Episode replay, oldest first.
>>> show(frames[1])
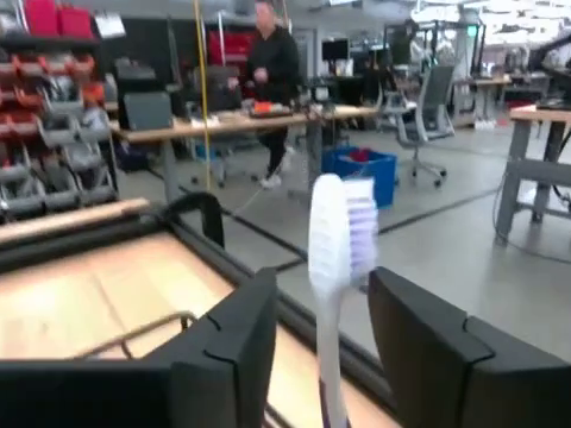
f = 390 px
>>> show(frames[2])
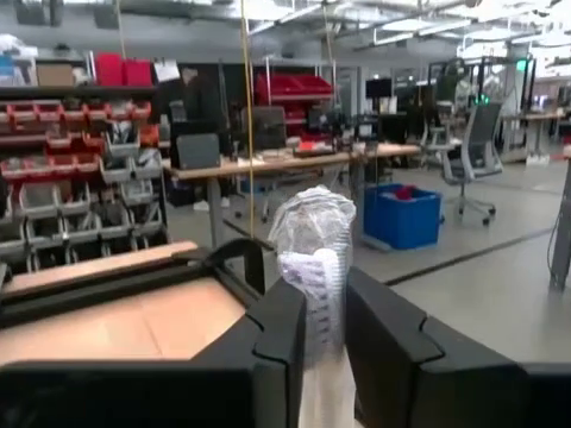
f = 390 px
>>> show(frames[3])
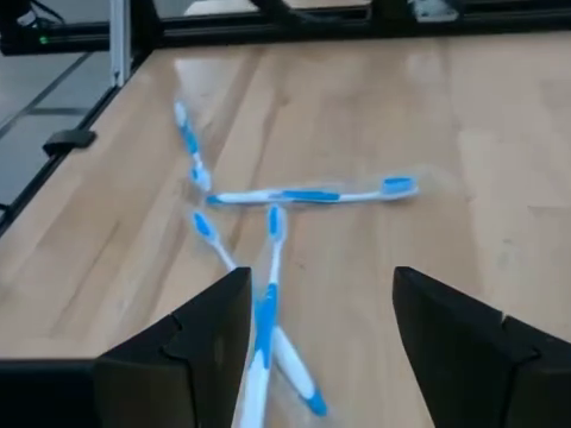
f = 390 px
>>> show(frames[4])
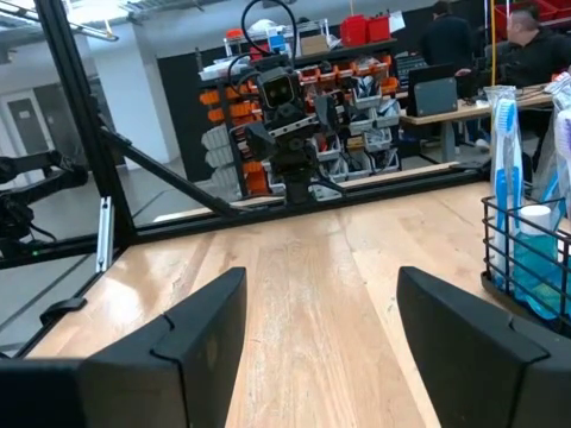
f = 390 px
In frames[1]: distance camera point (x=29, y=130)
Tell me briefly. Roughly 1.75 m from the viewpoint.
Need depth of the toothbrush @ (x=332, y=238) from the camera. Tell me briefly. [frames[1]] It's 0.11 m away.
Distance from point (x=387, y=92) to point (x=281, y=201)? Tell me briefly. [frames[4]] approx 1.69 m
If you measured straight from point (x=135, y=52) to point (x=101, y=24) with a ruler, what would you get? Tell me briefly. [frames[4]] My estimate is 0.49 m.
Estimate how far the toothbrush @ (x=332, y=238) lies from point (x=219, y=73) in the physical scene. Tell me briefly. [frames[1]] About 3.02 m.
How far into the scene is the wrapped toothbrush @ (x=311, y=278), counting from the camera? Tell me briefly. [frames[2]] Roughly 0.09 m.
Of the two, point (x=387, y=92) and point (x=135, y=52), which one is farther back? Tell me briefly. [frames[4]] Point (x=135, y=52) sits farther back.
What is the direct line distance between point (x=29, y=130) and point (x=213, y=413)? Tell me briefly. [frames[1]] About 2.11 m, straight-line.
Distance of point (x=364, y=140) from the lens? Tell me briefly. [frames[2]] 3.06 m or so.
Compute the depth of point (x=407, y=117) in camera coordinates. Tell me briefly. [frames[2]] It's roughly 4.60 m from the lens.
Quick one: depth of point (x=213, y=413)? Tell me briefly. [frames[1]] Estimated at 0.05 m.
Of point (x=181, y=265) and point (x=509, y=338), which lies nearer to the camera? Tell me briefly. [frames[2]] It looks like point (x=181, y=265) is nearer.
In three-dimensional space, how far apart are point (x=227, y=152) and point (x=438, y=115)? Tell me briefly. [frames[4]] About 1.47 m apart.
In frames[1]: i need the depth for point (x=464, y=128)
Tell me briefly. Roughly 5.80 m.
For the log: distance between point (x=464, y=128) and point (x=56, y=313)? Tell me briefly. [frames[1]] It's about 6.33 m.
